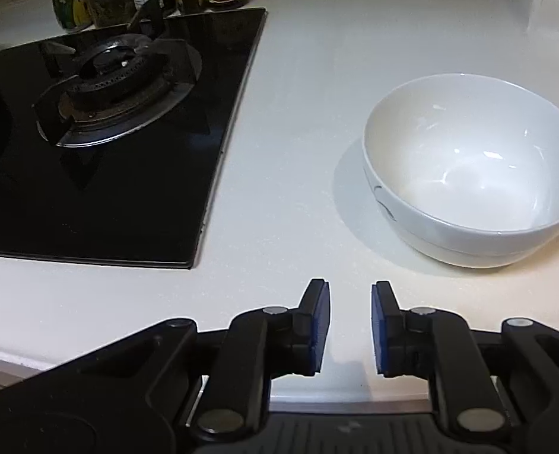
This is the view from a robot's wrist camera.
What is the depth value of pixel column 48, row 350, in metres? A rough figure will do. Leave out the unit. 0.28
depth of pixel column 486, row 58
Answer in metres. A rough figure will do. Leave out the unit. 0.44
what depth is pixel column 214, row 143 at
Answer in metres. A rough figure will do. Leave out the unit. 0.39
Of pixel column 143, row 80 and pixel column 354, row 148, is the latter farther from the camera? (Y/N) N
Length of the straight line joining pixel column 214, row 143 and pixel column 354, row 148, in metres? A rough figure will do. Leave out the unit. 0.12
